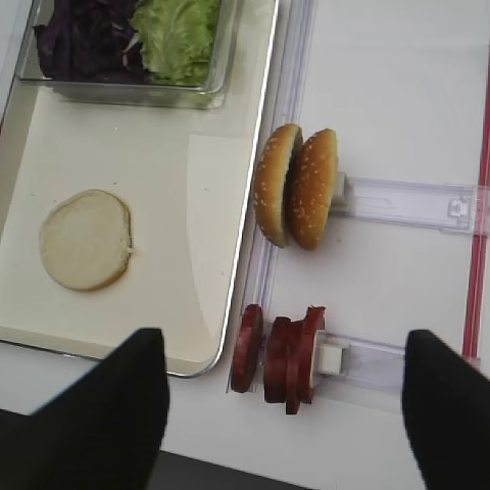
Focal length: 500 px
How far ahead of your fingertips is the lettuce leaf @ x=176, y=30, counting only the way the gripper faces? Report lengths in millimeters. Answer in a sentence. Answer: The forward offset of the lettuce leaf @ x=176, y=30 from the gripper's fingertips along the tool axis is 375 mm.
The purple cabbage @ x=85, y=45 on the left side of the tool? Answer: yes
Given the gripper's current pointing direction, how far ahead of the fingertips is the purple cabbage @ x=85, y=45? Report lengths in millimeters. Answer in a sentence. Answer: Moving straight along its axis, the tool tip reaches the level of the purple cabbage @ x=85, y=45 after 394 mm.
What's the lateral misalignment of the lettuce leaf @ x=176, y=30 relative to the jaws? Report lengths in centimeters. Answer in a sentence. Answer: The lateral move that lines the hand up with the lettuce leaf @ x=176, y=30 is 9.4 cm to the left.
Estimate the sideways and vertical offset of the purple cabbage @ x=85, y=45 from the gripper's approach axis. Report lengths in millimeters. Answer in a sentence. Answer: It's 183 mm to the left and 62 mm up in the gripper's frame.
